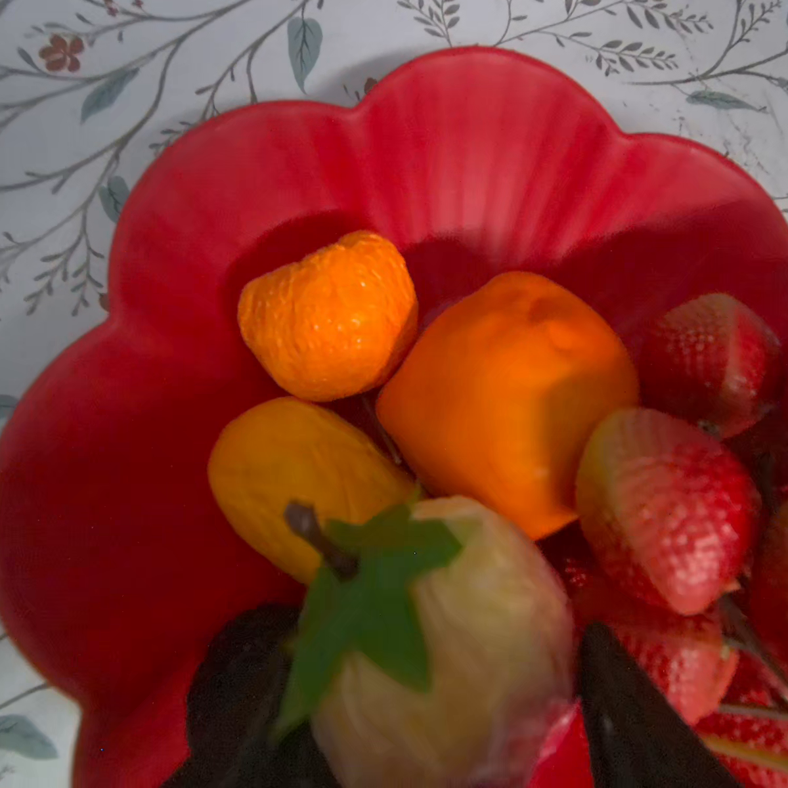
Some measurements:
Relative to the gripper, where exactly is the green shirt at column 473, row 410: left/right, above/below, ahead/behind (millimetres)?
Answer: Not found.
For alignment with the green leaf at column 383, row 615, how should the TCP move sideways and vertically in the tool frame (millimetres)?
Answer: Left by 9 mm, then up by 26 mm.
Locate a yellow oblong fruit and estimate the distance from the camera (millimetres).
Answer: column 293, row 471, 121 mm
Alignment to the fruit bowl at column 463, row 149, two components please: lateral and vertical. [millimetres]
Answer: Right by 8 mm, then up by 90 mm.
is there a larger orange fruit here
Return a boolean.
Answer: True
